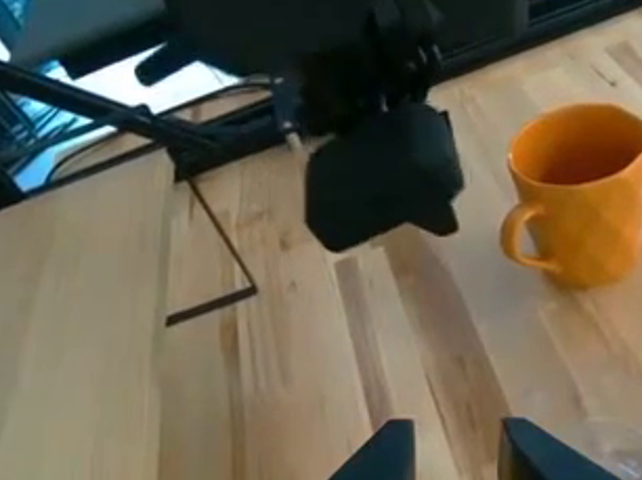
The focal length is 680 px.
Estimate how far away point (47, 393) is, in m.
0.34
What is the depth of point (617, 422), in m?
0.40
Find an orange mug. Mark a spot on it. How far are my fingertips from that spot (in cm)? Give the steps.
Where the fingertips would meet: pixel (463, 449), depth ~ 10.9 cm
Orange mug: pixel (580, 154), depth ~ 46.0 cm
Forward = object depth - fingertip depth = 46.0 - 10.9 = 35.1 cm
Right of the fingertips ~ 11.3 cm
Down from the fingertips ~ -14.0 cm
Total distance = sqrt(forward**2 + right**2 + down**2) = sqrt(35.1**2 + 11.3**2 + (-14.0)**2) = 39.4 cm
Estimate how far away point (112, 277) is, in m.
0.39
